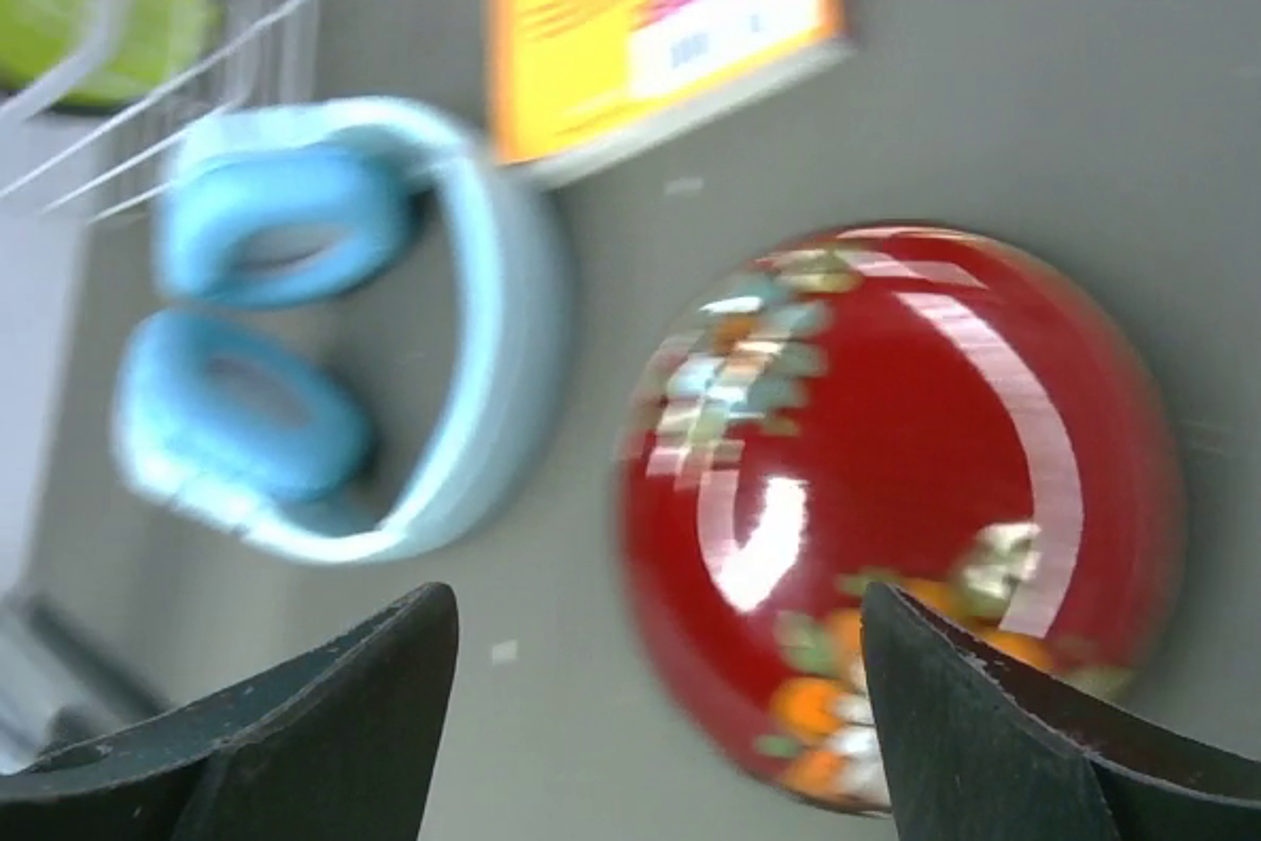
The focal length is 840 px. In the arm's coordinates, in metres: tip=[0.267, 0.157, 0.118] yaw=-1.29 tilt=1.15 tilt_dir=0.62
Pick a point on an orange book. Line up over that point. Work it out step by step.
Orange book: pixel (610, 60)
Where the gripper would land: (884, 609)
Error right in the picture: about -0.085 m
Error up in the picture: about 0.193 m
Picture right, in the arm's axes = (cos(yaw), sin(yaw)) = (cos(-1.29), sin(-1.29)) = (0.277, -0.961)
Picture up, in the arm's axes = (-sin(yaw), cos(yaw)) = (0.961, 0.277)
Move = error right * picture right + error up * picture up = -0.085 * (0.277, -0.961) + 0.193 * (0.961, 0.277) = (0.162, 0.135) m
Goal = tip + move = (0.267, 0.157) + (0.162, 0.135) = (0.429, 0.292) m
Distance to move = sqrt(0.162^2 + 0.135^2) = 0.211 m
Already lined up (within 0.02 m)? 0.211 >= 0.02, so no
